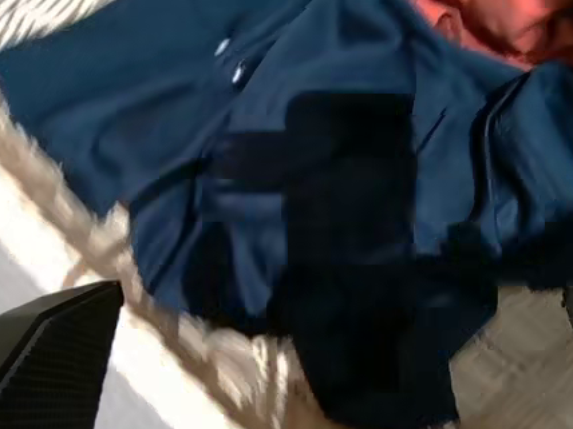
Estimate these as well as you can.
1. Looking at this photo, what's the depth of the spot at pixel (188,286), in centimeters? A rough figure will do. Digits only.
25
2. Looking at this photo, what's the depth of the navy garment near (301,175), in centimeters? A rough figure will do. Digits only.
25
3. Looking at this photo, what's the depth of the spot at pixel (544,294), in centimeters? A rough figure will do. Digits only.
26
4. Looking at this photo, what's the depth of the spot at pixel (280,82), in centimeters? A rough figure will do. Digits only.
25
5. Looking at this photo, what's the depth of the spot at pixel (394,51), in centimeters? A rough figure will do. Digits only.
24
6. Looking at this photo, what's the depth of the spot at pixel (95,83), in centimeters? A rough figure will do. Digits only.
25
7. How far would I have to move to get from the spot at pixel (372,134) to the navy garment near (301,175) in a straight line, in centimeters? A rough figure will do. Digits only.
4
